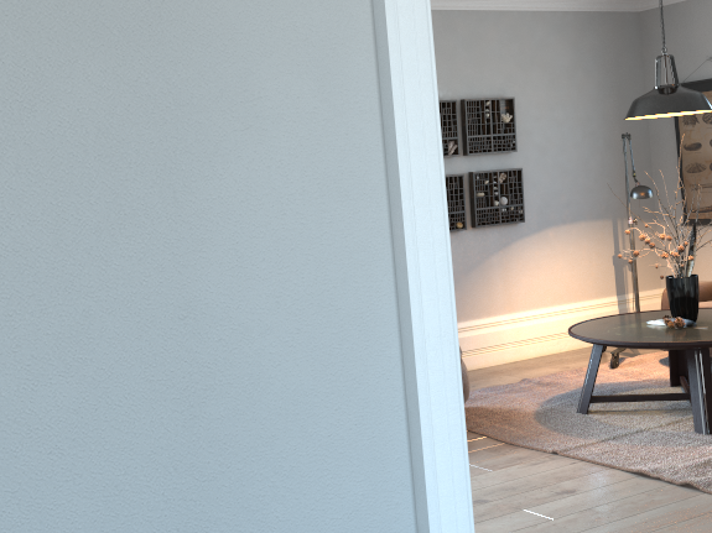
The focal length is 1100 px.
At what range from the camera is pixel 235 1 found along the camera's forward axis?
2.03 metres

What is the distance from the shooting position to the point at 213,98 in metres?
2.01

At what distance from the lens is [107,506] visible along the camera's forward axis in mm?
1929

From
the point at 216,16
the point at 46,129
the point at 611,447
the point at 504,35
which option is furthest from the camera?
the point at 504,35

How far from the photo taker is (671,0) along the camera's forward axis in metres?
8.64

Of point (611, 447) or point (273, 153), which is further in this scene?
point (611, 447)

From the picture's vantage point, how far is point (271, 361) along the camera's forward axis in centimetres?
209

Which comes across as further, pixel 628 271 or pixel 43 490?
pixel 628 271

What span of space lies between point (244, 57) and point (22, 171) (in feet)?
1.54

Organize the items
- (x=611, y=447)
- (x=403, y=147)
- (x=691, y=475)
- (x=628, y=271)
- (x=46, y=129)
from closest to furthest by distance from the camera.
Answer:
(x=46, y=129)
(x=403, y=147)
(x=691, y=475)
(x=611, y=447)
(x=628, y=271)

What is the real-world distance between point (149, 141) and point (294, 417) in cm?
59

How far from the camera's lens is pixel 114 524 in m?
1.94

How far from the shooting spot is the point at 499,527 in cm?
448

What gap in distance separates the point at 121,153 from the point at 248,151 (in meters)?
0.25

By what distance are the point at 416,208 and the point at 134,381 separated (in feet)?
2.18

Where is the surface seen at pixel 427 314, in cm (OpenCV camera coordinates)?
(15, 10, 224)

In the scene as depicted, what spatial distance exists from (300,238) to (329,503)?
521mm

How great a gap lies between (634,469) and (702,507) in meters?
0.56

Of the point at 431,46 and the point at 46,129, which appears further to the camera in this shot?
the point at 431,46

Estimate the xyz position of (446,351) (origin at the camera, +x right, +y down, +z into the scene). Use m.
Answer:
(0.19, 0.18, 2.27)

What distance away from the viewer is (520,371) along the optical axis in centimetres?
787

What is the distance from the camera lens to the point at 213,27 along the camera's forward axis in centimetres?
201

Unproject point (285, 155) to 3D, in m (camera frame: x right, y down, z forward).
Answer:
(-0.14, -0.21, 2.09)
